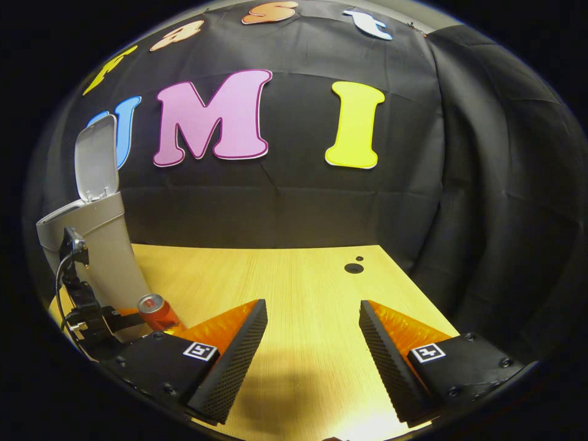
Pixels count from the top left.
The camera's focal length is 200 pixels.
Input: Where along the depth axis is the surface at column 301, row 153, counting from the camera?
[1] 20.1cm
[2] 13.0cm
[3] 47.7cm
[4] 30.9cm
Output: 3
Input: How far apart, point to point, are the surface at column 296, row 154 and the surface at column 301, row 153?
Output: 1.3cm.
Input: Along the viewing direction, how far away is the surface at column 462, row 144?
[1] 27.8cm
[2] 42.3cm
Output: 2
